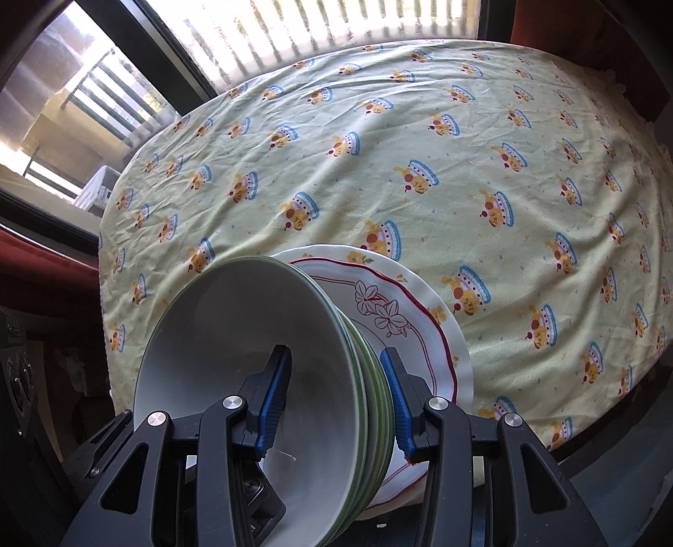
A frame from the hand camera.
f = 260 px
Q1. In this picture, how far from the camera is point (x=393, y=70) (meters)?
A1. Around 0.260 m.

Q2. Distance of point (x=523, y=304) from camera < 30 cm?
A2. yes

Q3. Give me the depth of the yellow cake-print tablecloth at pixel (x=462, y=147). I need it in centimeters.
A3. That's 21.6 cm.

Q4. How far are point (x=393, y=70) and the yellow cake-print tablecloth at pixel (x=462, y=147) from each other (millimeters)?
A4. roughly 171 mm

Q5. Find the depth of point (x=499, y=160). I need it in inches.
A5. About 8.1 in.

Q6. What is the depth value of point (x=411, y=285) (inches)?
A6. 6.2 in, roughly.

